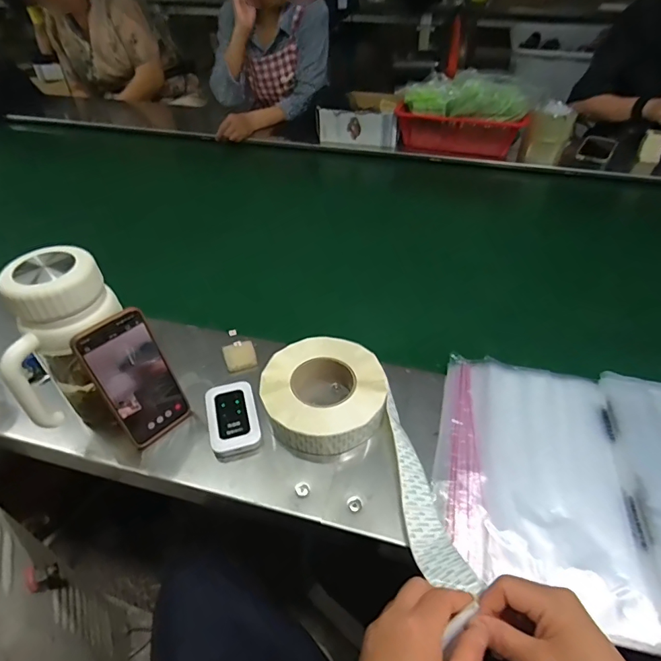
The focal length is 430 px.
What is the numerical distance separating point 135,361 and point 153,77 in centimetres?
148.2

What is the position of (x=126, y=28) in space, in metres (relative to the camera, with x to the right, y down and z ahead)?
(-0.678, -1.006, 1.439)

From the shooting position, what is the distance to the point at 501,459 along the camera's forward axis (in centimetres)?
48.7

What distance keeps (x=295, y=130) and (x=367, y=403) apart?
1.149 m

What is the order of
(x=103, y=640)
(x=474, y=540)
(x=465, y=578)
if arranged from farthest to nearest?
(x=103, y=640)
(x=474, y=540)
(x=465, y=578)

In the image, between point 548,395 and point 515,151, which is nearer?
point 548,395

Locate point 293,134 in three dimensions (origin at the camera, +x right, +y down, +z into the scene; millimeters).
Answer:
(-121, -631, 1393)

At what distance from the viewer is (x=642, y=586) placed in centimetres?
38.9

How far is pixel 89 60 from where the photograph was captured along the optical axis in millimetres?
1525

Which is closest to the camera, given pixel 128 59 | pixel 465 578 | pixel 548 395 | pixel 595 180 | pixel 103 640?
pixel 465 578

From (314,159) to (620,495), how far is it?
3.516ft

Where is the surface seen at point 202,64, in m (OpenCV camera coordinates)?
(-0.540, -1.119, 1.820)

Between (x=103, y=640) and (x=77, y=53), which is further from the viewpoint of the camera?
(x=77, y=53)

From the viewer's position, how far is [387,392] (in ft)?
1.736

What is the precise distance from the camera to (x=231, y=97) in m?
1.389

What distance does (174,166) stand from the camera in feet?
4.307

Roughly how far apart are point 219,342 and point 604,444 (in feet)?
1.683

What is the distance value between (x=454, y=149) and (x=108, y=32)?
4.018 ft

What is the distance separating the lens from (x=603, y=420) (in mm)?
525

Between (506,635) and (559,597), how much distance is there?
4.9cm

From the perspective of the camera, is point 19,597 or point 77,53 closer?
point 19,597

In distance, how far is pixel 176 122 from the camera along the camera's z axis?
5.567 feet

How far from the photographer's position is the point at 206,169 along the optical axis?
1305mm
